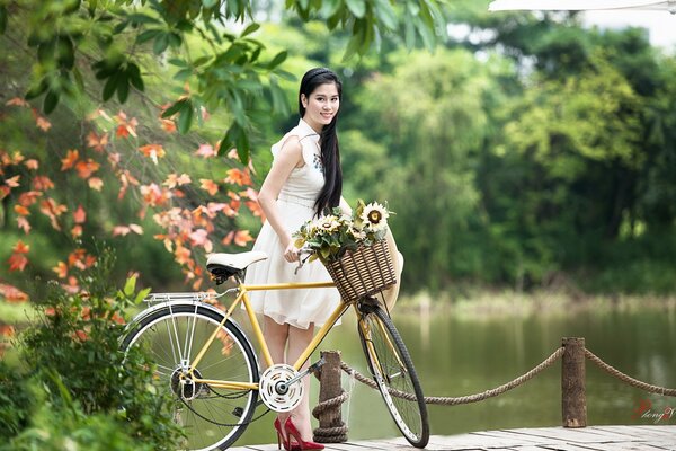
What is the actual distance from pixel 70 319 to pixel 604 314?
4278cm

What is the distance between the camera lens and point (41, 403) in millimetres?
6595

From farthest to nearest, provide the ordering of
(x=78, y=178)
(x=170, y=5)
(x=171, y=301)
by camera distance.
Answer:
(x=78, y=178) > (x=171, y=301) > (x=170, y=5)

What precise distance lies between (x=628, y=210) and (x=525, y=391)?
31.5 m

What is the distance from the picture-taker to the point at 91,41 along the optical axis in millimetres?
8515

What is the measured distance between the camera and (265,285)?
8.77 m

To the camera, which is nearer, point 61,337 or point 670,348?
point 61,337

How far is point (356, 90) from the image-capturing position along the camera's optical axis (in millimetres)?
65947

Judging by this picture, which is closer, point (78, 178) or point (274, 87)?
point (274, 87)

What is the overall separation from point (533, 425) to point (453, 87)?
105ft

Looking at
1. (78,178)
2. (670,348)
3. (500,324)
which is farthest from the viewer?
(500,324)

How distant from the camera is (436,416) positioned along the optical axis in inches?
1003

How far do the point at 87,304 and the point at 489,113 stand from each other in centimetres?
5374

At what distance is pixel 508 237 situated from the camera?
61.7 m

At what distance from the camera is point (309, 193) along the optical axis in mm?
9126

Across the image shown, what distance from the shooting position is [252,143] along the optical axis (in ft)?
41.9

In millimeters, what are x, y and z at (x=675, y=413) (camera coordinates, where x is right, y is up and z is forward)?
(3112, -1730, 21419)

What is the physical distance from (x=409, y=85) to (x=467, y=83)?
5.26ft

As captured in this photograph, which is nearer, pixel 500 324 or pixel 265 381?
pixel 265 381

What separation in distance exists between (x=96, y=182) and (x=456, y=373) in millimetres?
17193

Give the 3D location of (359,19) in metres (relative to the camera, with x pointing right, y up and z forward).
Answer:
(0.06, 0.56, 6.32)

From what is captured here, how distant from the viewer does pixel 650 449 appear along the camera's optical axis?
9.42m

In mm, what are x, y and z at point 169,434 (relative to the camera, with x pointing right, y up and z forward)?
(-514, -638, 7089)
